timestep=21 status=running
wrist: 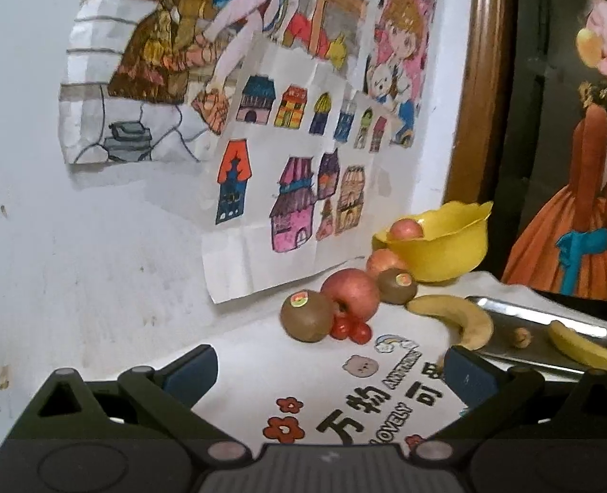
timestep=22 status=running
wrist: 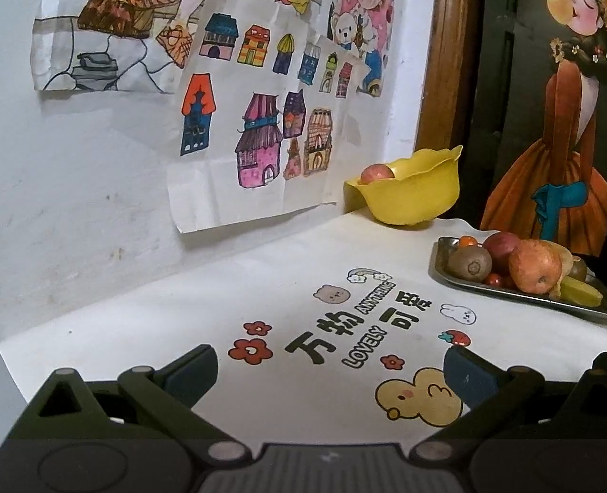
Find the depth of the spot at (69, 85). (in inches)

7.9in

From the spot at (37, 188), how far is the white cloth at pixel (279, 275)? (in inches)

10.1in

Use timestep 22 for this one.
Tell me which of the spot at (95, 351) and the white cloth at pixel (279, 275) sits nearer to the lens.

the spot at (95, 351)

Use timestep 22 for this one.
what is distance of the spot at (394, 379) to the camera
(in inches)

9.3in

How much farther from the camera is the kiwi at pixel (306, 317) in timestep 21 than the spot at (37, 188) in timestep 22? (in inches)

6.5in

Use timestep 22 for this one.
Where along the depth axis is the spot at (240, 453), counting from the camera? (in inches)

2.3in

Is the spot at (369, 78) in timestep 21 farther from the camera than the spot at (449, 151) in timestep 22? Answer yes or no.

no

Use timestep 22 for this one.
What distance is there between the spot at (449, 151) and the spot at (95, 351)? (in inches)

25.6in

